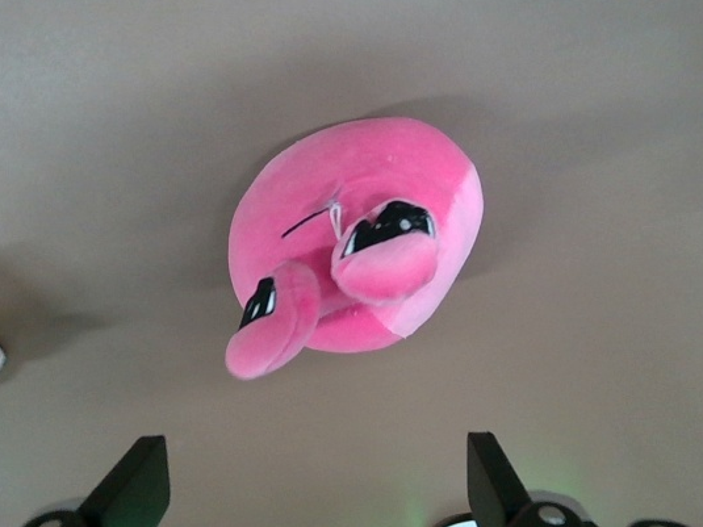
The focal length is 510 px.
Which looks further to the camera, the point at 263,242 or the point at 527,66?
the point at 527,66

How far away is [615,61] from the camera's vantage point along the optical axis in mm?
356

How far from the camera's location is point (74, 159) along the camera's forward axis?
0.41 m

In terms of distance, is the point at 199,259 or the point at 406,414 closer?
the point at 199,259

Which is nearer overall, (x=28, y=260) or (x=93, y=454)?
(x=28, y=260)

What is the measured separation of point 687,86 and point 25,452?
75.0 centimetres

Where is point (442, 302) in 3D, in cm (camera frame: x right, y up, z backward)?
(8.2, -3.6, -46.2)

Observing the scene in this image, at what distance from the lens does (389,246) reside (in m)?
0.23

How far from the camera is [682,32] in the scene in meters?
0.34

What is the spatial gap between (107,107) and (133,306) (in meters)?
0.19

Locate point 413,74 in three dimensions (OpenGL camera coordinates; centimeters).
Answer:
(4.5, 13.8, -36.7)

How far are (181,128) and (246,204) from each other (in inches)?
3.91

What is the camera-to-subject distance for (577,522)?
103 mm

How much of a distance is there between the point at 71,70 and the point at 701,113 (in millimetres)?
470

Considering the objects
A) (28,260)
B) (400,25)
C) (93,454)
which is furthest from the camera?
(93,454)

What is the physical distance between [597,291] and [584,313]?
2.5 centimetres

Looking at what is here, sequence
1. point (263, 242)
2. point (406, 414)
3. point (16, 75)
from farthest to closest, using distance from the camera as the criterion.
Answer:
point (406, 414) > point (16, 75) > point (263, 242)

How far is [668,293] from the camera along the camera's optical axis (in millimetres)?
445

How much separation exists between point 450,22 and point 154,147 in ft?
0.80

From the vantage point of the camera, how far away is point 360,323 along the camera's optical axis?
299mm

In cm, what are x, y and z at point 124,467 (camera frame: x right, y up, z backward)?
(-5.8, -5.2, -13.0)

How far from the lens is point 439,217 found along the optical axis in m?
0.29

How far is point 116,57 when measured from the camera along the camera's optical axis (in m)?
0.37
